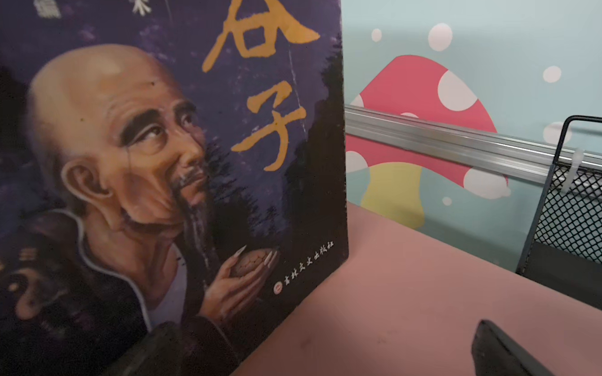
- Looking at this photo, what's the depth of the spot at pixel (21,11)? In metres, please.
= 0.075
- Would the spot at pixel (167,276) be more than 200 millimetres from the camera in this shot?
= No.
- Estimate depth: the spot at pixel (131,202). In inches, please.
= 3.8
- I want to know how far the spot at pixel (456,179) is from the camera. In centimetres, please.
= 36.9
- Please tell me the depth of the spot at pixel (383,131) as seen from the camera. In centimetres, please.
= 39.1
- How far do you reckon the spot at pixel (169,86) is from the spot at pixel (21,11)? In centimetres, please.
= 3.5
